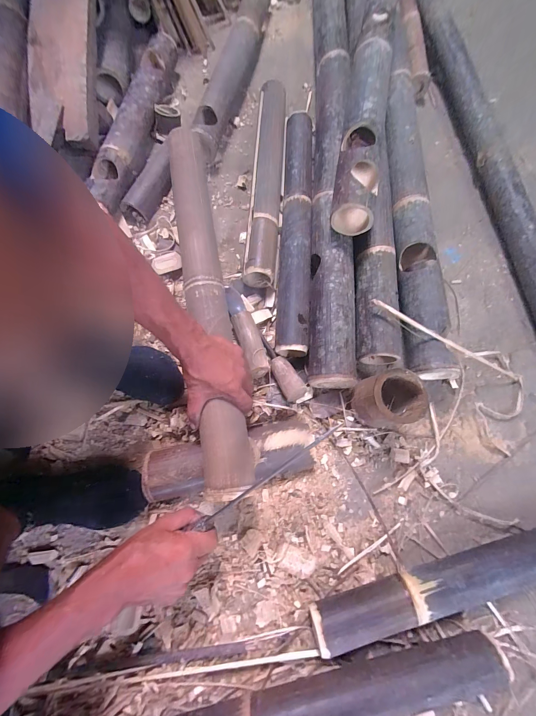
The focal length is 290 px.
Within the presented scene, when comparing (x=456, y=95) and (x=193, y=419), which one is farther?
(x=456, y=95)

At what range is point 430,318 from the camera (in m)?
0.514

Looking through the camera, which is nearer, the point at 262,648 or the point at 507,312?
the point at 262,648

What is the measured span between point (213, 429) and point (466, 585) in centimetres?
43.5

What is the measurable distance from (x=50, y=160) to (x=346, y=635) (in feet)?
2.090

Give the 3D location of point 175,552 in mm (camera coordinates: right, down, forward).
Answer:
(-106, 222, 327)

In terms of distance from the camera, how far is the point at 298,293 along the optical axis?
52.8cm

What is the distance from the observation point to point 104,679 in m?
0.411

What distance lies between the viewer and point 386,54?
0.583m

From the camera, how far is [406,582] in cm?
43.0

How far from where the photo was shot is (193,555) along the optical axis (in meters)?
0.331

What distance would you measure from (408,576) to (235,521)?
28.0cm

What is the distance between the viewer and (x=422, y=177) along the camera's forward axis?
2.004ft

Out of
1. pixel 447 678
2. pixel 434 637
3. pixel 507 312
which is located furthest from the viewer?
pixel 507 312

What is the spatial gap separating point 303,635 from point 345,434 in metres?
0.315

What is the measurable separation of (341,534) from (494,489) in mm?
293

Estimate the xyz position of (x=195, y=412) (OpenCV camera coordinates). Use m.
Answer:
(-0.111, 0.083, 0.437)

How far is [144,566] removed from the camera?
0.318 meters

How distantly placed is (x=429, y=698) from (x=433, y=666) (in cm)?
3.3

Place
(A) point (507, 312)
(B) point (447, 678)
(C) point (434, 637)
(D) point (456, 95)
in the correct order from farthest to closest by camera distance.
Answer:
(D) point (456, 95), (A) point (507, 312), (C) point (434, 637), (B) point (447, 678)

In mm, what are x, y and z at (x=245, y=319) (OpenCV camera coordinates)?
(-43, -74, 547)

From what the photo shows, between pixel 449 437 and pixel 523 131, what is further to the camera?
pixel 523 131

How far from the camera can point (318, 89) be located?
728 mm
